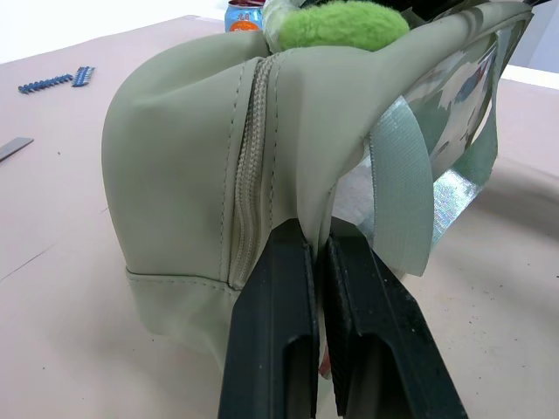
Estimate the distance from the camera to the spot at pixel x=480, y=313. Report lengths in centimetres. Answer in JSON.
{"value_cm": 20.7}
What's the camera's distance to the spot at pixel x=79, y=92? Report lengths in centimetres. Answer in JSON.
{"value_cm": 41.7}
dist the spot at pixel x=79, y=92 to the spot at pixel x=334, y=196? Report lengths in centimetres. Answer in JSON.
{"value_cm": 44.4}
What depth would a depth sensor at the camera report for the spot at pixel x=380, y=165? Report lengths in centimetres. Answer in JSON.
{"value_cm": 9.9}
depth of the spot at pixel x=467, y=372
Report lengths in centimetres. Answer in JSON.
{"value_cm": 17.9}
